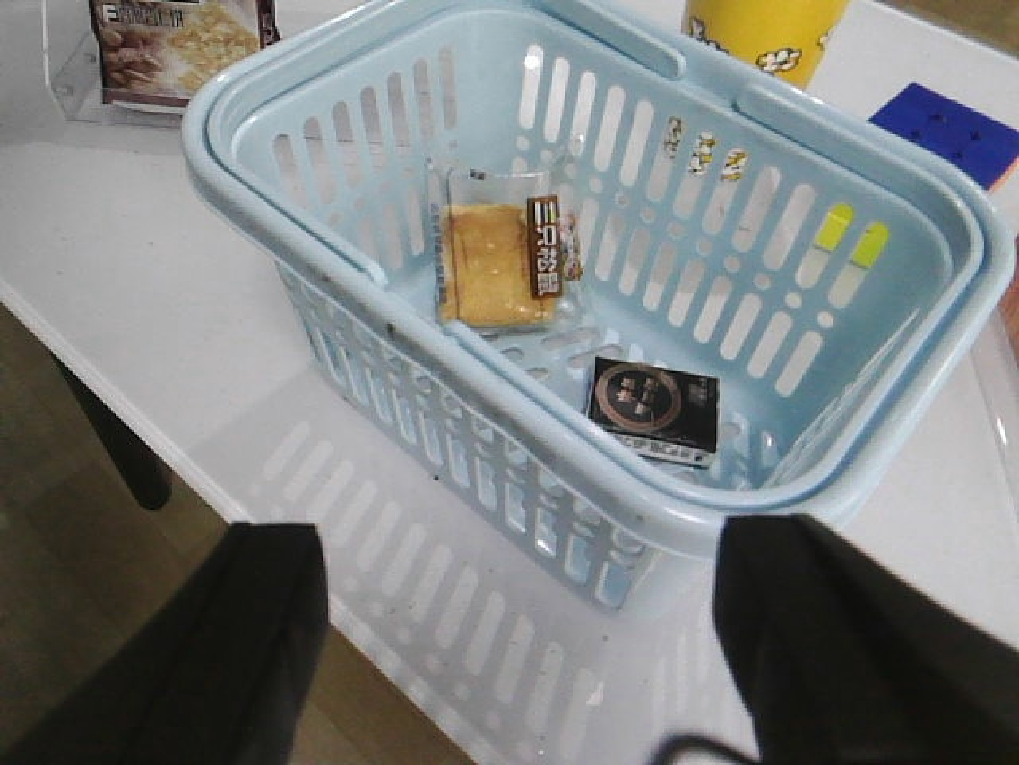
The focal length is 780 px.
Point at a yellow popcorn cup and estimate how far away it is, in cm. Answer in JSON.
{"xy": [780, 35], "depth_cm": 50.6}
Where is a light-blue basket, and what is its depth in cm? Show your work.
Pixel: (780, 251)
Opposite edges: (421, 460), (700, 46)
Size in the image = √((700 - 421)² + (460 - 46)²) = 499 px
Actual size ≈ 25.4 cm
Depth = focal length × actual size / size in the image = 780 × 25.4 / 499 = 39.7 cm
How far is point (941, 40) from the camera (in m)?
0.760
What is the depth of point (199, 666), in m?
0.080
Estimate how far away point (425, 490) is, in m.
0.441
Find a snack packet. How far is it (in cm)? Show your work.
Pixel: (503, 231)
Opposite edges: (433, 247), (578, 247)
Size in the image = 578 - 433 = 145 px
Actual size ≈ 8.8 cm
Depth = focal length × actual size / size in the image = 780 × 8.8 / 145 = 47.3 cm
